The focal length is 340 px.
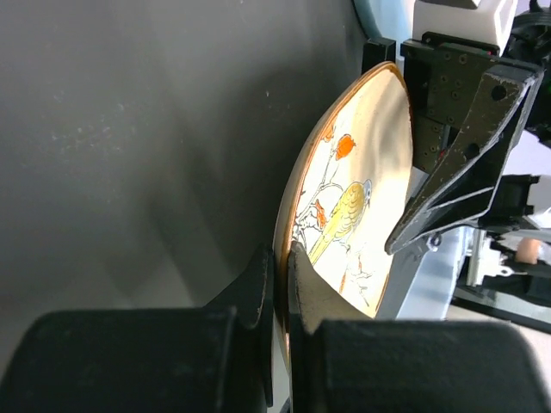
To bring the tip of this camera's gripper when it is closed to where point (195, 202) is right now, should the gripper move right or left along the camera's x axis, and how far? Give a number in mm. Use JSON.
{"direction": "left", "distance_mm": 40}

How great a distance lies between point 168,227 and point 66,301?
0.046 meters

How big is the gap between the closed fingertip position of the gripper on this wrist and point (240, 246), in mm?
45

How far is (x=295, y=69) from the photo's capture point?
0.202 meters

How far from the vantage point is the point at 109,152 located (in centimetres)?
12.0

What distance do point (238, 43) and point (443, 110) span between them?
0.470ft

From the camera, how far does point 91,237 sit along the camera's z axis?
0.392ft

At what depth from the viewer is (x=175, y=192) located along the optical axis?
14.6 centimetres

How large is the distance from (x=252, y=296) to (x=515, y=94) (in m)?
0.171

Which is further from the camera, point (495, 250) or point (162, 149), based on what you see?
point (495, 250)

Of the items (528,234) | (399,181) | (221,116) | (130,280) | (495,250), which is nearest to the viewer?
(130,280)

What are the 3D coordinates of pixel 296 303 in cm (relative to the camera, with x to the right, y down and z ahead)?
(0.4, 2.4, 8.2)

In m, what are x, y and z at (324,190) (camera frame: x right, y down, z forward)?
(0.022, -0.008, 0.171)

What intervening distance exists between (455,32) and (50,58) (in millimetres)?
211

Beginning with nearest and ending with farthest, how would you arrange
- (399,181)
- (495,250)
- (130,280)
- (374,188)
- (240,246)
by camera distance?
(130,280) → (240,246) → (374,188) → (399,181) → (495,250)

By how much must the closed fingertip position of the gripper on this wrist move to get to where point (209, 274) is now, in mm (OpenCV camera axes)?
(-37, 16, 23)

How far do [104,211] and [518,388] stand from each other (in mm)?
126

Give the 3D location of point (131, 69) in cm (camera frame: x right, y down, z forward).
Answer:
(-5.4, -5.0, 12.1)

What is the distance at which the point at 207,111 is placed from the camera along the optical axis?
0.153 m

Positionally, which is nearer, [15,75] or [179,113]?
[15,75]

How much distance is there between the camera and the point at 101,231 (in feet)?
0.399

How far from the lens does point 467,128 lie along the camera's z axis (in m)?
0.191

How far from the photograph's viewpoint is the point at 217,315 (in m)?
0.035

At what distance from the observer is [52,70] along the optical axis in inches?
3.97

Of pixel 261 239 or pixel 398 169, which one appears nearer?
pixel 261 239

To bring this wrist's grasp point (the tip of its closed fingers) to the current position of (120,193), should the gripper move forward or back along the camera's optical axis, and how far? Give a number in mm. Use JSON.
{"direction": "back", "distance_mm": 24}

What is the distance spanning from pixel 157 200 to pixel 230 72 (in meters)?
0.070
